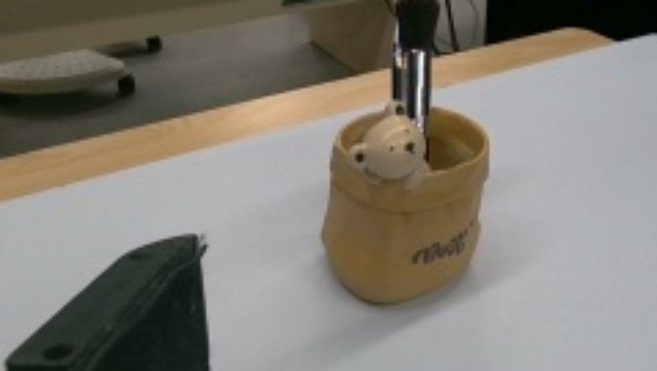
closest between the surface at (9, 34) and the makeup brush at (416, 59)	The makeup brush at (416, 59)
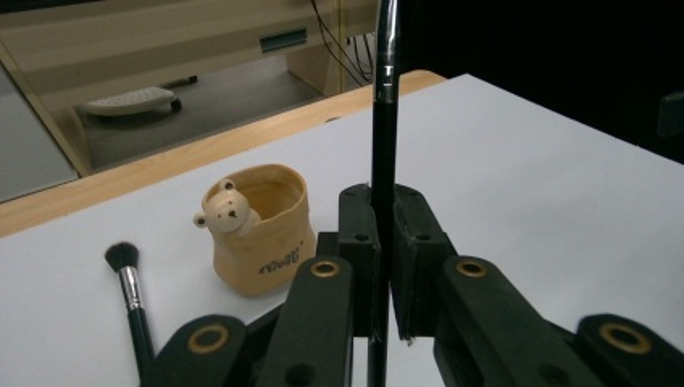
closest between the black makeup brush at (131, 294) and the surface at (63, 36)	The black makeup brush at (131, 294)
